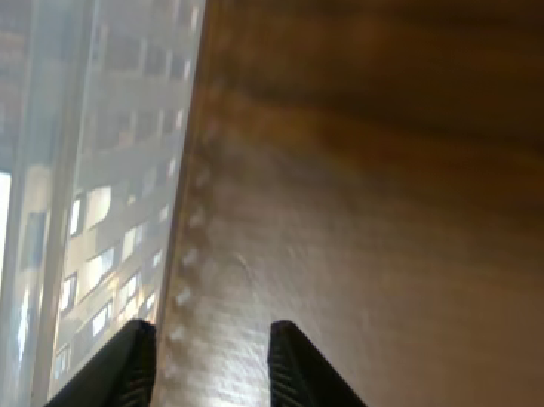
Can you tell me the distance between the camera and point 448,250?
0.144m

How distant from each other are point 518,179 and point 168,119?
10.0 centimetres

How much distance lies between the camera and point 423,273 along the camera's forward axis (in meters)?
0.146

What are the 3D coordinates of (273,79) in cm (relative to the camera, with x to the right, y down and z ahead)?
(0.0, -3.6, 14.0)

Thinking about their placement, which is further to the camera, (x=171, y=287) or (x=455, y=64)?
(x=171, y=287)

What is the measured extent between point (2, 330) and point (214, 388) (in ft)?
0.256

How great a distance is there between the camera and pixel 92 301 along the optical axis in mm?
155

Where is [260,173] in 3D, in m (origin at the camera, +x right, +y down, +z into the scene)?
(-0.004, -0.009, 0.146)

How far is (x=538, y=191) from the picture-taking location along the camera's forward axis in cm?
13.9

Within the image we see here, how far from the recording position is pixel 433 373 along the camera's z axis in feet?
0.498

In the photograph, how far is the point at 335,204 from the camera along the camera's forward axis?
0.145 metres

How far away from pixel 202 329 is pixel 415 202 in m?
0.077

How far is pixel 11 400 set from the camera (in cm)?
16.8

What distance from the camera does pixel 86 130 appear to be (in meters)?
0.142

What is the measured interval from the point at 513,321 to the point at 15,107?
16.3cm

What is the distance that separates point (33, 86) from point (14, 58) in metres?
0.011

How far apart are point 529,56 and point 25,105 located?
146 mm

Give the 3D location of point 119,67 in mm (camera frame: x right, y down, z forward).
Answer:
(-46, -41, 139)

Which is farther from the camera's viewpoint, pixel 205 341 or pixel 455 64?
pixel 205 341

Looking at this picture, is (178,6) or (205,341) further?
(205,341)

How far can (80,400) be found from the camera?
59 millimetres
